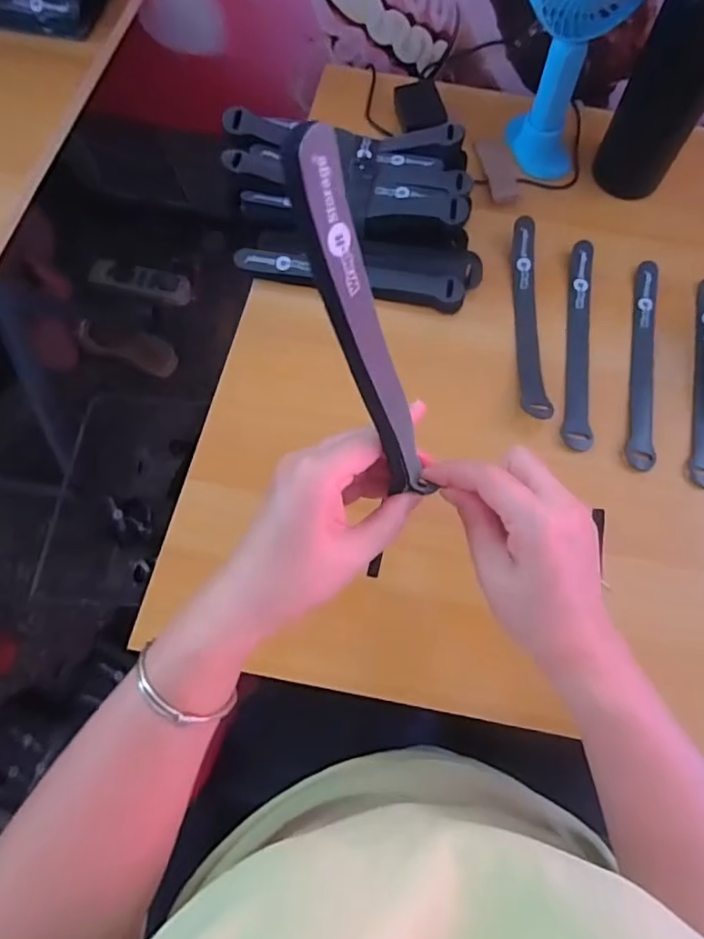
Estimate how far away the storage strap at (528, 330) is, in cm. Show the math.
Edge pixels: (516, 219), (538, 419)
Actual span ≈ 17.4 cm
Apparent span = √((538 − 516)² + (419 − 219)²) = 201 px
Focal length ≈ 540 px
Distance = focal length × actual span / apparent span = 540 × 17.4 / 201 = 46.7 cm
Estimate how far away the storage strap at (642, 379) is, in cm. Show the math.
Edge pixels: (642, 261), (639, 471)
Actual span ≈ 18.0 cm
Apparent span = √((642 − 639)² + (471 − 261)²) = 210 px
Distance = focal length × actual span / apparent span = 540 × 18.0 / 210 = 46.3 cm
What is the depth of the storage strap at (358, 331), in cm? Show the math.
Edge pixels: (300, 123), (402, 492)
Actual span ≈ 17.8 cm
Apparent span = √((402 − 300)² + (492 − 123)²) = 383 px
Distance = focal length × actual span / apparent span = 540 × 17.8 / 383 = 25.1 cm
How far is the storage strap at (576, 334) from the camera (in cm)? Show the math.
Edge pixels: (579, 240), (576, 452)
Actual span ≈ 18.3 cm
Apparent span = √((579 − 576)² + (452 − 240)²) = 212 px
Distance = focal length × actual span / apparent span = 540 × 18.3 / 212 = 46.6 cm
